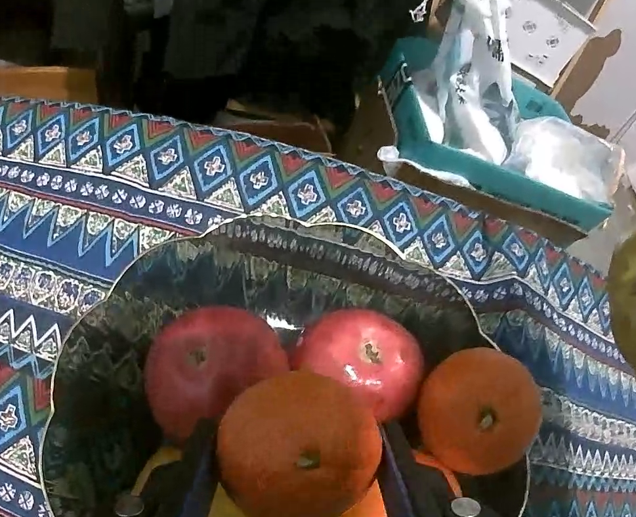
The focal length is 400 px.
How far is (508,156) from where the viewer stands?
1.624ft

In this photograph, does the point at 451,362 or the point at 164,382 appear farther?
the point at 451,362

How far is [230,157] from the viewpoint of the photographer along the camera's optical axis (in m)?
0.285

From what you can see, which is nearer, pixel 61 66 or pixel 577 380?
pixel 577 380

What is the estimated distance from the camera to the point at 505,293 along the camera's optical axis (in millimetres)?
275

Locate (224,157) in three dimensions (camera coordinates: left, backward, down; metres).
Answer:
(0.067, -0.284, -0.075)

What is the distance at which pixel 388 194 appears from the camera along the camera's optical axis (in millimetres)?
306

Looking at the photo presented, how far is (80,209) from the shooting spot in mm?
247

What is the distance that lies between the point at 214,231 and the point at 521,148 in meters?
0.440

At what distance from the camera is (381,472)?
94 mm

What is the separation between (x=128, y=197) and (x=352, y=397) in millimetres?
228

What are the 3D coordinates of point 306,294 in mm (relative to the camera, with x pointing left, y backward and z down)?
(7, -260, 23)

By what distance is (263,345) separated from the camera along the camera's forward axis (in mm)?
176

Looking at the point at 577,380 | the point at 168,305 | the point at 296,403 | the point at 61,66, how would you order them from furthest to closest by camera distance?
the point at 61,66 > the point at 577,380 > the point at 168,305 > the point at 296,403

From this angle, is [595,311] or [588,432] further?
[595,311]

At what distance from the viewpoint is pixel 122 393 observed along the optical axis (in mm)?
198

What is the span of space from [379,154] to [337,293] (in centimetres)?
24.4

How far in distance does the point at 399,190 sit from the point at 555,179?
32.8cm

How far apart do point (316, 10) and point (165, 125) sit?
1.007ft

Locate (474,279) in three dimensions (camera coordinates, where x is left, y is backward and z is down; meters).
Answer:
(-0.121, -0.294, 0.013)

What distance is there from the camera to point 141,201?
26.1cm

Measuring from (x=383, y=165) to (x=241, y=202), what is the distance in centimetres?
23.0

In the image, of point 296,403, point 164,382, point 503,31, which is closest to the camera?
point 296,403
